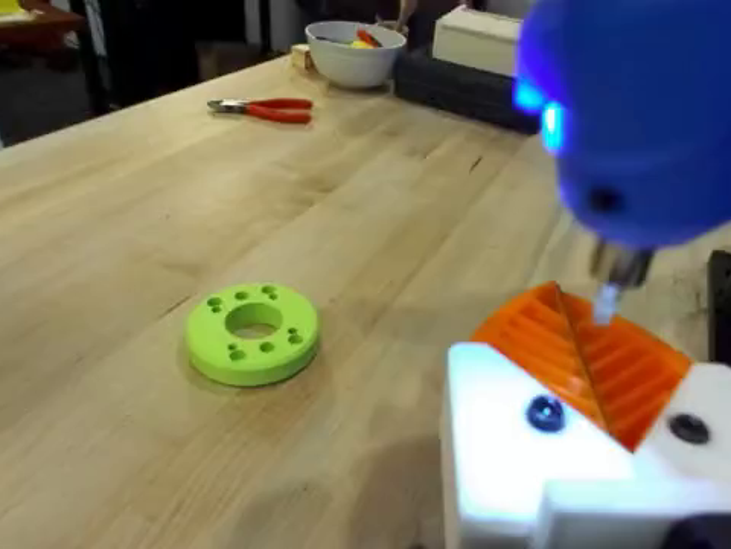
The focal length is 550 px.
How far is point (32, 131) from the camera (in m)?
2.553
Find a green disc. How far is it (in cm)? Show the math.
Pixel: (241, 357)
Endpoints: (186, 335), (317, 335)
Size in pixels = 317 − 186 = 131 px
True size ≈ 8.5 cm
Depth = focal length × true size ÷ size in pixels = 550 × 8.5 ÷ 131 = 35.7 cm
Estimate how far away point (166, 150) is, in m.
0.615
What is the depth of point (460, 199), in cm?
60.9
